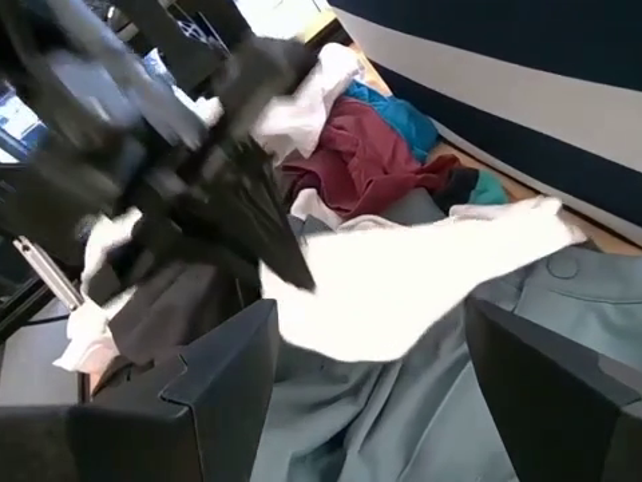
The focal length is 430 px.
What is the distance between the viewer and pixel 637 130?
0.209 meters

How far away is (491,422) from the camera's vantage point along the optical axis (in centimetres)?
21.9

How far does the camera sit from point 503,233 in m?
0.292

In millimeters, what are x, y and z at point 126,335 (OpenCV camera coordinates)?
(-162, 79, 365)

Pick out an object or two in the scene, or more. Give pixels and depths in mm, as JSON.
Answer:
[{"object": "white cloth", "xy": [435, 273], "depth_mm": 282}]

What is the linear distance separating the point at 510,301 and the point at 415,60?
0.210 meters

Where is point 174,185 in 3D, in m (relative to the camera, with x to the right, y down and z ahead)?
(-0.070, -0.026, 0.208)

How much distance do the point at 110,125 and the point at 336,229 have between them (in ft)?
0.700

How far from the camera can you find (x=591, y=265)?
26.1 centimetres

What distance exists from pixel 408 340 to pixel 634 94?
0.560ft

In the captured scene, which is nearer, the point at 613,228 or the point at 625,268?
the point at 625,268

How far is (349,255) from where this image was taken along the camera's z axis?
29.8 centimetres

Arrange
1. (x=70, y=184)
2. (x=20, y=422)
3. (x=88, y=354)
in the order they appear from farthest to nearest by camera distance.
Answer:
(x=88, y=354) > (x=70, y=184) > (x=20, y=422)

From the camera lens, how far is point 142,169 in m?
0.200

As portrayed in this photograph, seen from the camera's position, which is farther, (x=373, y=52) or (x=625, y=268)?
(x=373, y=52)

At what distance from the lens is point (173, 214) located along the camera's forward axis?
216 millimetres

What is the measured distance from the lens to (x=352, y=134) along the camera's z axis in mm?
438

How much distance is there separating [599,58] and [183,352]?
213 mm
